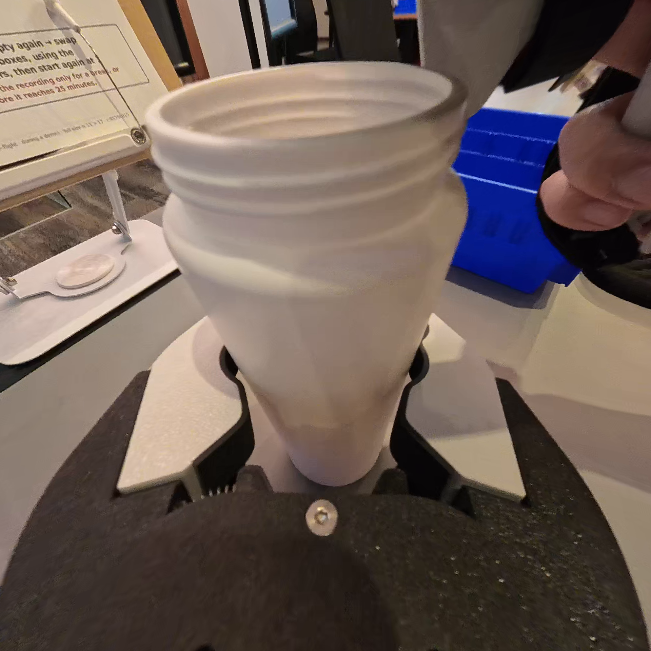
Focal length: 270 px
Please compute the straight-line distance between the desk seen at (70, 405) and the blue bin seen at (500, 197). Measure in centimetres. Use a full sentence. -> Taking depth into account, the desk seen at (70, 405) and the blue bin seen at (500, 197) are 41.1 cm apart.
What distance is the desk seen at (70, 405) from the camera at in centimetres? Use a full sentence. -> Relative to the camera, the desk seen at (70, 405) sits at a depth of 23.3 cm.
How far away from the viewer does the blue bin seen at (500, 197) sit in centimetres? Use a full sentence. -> The blue bin seen at (500, 197) lies at roughly 23.8 cm from the camera.
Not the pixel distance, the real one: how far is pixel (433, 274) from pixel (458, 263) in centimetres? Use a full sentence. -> The straight-line distance between pixel (433, 274) and pixel (458, 263) is 29.2 cm.
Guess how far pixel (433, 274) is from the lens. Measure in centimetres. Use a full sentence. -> The z-distance from the camera to pixel (433, 274) is 6.0 cm.
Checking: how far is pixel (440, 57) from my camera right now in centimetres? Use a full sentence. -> The estimated depth of pixel (440, 57) from the camera is 8.1 cm.
